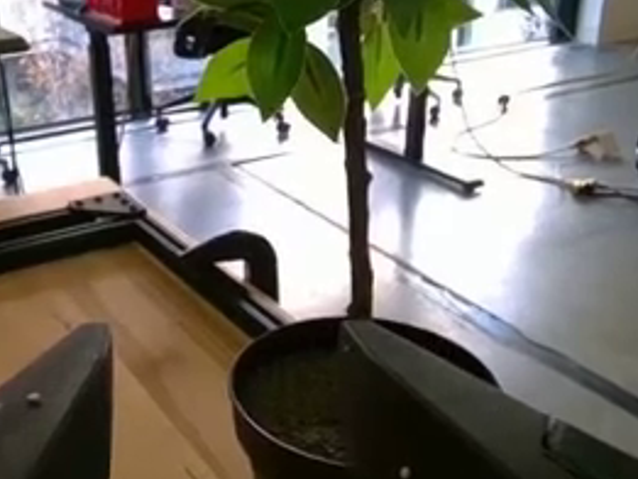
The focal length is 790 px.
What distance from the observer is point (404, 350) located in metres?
0.099

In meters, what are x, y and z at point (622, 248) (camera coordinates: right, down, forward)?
(1.048, 0.027, 3.092)

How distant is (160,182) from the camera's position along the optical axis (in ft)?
11.455

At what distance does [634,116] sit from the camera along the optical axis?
4.496 m

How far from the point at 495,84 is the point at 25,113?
283.0 cm

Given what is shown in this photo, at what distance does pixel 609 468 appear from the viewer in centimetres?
7.2

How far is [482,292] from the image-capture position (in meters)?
2.753

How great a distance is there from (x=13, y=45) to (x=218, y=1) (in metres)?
0.837

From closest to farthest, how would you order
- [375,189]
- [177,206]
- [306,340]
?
[306,340]
[177,206]
[375,189]

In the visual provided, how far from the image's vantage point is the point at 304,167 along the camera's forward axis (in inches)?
145.33

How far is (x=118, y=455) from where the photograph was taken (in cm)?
46.6

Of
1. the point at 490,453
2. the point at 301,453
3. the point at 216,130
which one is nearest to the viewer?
the point at 490,453

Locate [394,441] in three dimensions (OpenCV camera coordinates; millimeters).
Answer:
(8, 22, 90)

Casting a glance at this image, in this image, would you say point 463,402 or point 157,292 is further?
point 157,292

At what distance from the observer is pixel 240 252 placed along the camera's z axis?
0.682 m

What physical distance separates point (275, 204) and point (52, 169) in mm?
982

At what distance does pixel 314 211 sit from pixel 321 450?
2859 mm

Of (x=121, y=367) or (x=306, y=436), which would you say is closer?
(x=306, y=436)

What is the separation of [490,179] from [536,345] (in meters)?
1.416

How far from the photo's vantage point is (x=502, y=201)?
3.492 m

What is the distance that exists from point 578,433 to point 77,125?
384.3 cm

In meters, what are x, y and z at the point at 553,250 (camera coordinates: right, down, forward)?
(0.809, 0.036, 3.051)
